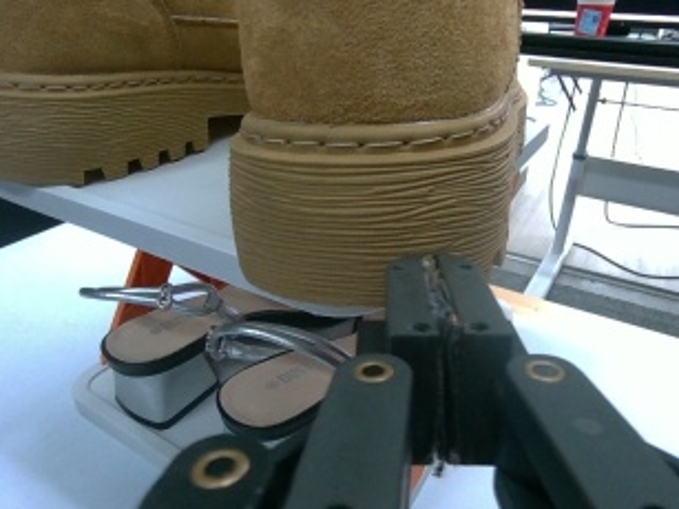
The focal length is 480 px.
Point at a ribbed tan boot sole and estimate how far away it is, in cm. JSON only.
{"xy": [43, 129], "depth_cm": 19.9}
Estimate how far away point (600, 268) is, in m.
1.72
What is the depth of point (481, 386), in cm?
7.8
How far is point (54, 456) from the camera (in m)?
0.29
